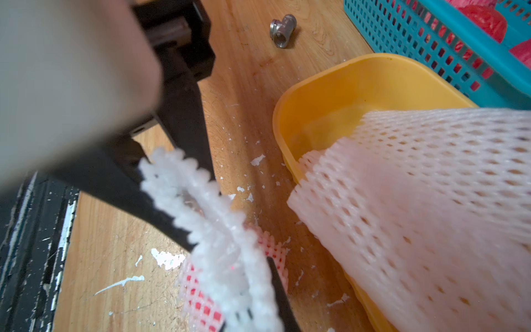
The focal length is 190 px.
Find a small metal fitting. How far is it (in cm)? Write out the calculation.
Position in the image: (281, 29)
Edge pixels: (274, 43), (288, 14)
Size in the image = sqrt((288 - 274)^2 + (43 - 14)^2) = 32 px
True size ≈ 6.1 cm
Depth = focal length * true size / size in the image = 190 * 6.1 / 32 = 36.2 cm
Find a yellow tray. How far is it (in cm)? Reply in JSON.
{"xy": [382, 81], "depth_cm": 22.6}
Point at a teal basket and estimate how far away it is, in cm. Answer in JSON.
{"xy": [395, 24], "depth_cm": 26.3}
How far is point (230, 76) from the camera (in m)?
0.315
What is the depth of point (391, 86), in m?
0.223
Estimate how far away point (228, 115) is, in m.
0.275
